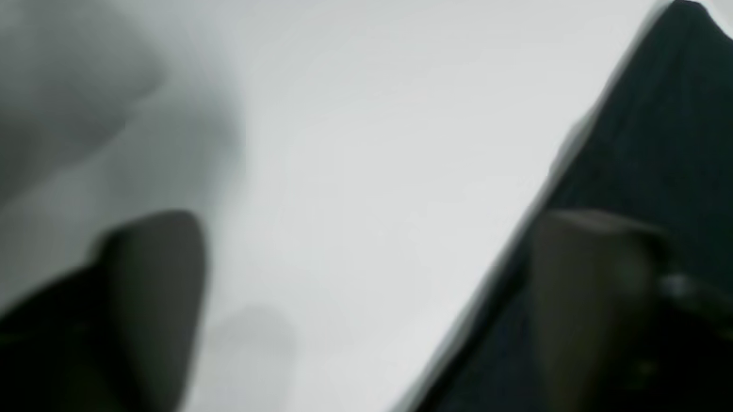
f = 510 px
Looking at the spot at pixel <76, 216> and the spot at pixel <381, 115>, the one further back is the spot at pixel <381, 115>.
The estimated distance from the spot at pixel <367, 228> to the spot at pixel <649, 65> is 19.5 cm.
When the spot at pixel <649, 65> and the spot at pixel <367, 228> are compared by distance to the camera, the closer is the spot at pixel <367, 228>.
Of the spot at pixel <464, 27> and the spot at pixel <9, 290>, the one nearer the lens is the spot at pixel <9, 290>.
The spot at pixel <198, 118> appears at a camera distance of 24.7 cm.
